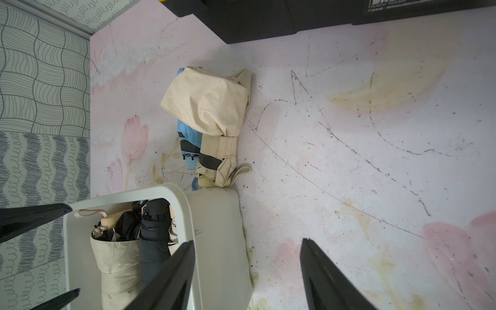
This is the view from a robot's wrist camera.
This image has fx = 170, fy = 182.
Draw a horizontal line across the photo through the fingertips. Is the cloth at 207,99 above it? yes
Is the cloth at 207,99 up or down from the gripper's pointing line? up
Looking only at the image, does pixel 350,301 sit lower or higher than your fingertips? lower
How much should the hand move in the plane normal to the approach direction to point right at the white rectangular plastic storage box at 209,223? left by 1.8 inches, down by 3.0 inches
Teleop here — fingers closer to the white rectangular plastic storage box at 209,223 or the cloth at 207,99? the white rectangular plastic storage box
